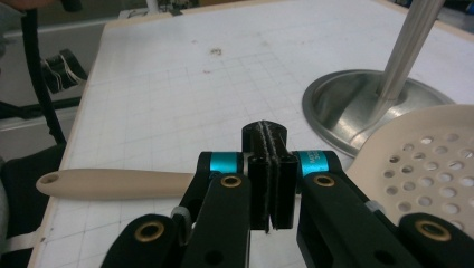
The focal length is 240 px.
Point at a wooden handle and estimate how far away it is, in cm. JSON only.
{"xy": [86, 184], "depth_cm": 17.3}
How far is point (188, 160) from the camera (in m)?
0.203
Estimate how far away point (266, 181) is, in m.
0.074
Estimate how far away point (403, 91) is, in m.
0.240
